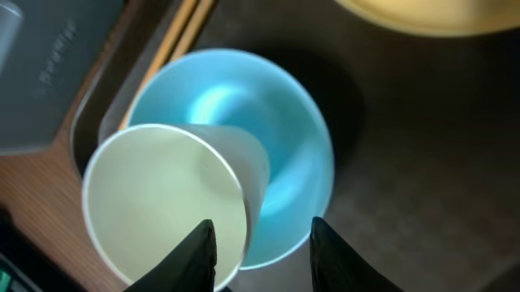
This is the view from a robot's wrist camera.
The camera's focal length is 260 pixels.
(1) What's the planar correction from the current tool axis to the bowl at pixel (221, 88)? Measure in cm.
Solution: left 2.4 / up 3.4
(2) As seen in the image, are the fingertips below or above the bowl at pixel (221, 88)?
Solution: below
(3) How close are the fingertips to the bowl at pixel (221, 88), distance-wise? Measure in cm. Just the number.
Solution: 10.5
